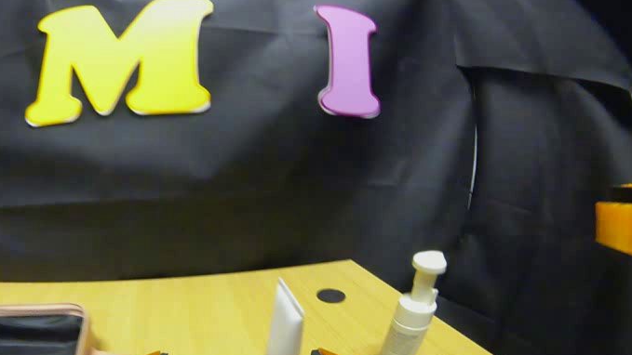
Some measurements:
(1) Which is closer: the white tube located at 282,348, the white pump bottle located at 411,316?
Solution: the white tube
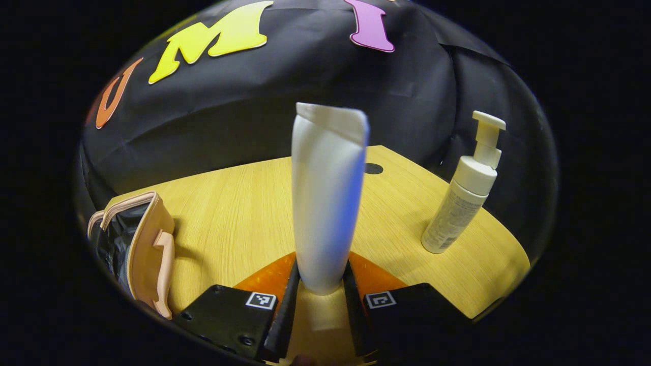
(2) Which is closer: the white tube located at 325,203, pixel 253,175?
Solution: the white tube located at 325,203
